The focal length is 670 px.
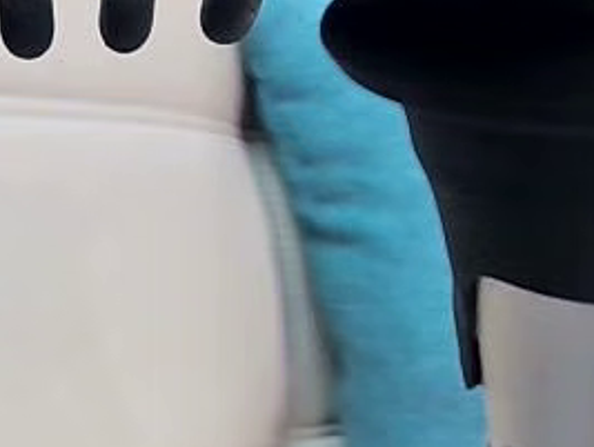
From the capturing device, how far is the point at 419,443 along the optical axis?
0.43 m

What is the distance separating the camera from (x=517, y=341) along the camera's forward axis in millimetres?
72

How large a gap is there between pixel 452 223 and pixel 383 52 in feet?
0.07

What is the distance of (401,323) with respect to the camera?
1.405 feet

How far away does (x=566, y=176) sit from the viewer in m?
0.06

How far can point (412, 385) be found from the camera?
0.43 meters

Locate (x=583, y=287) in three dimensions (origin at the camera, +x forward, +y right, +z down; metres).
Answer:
(0.064, 0.023, 0.005)

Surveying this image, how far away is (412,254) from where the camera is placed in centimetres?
42.9

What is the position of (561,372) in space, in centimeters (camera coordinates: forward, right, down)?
(7.1, 2.3, 1.3)

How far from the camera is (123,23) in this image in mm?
168

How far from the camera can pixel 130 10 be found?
0.16 metres

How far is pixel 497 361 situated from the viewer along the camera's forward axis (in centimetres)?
7.7

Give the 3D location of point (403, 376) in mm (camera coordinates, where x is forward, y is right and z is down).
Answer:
(430, 58, 87)
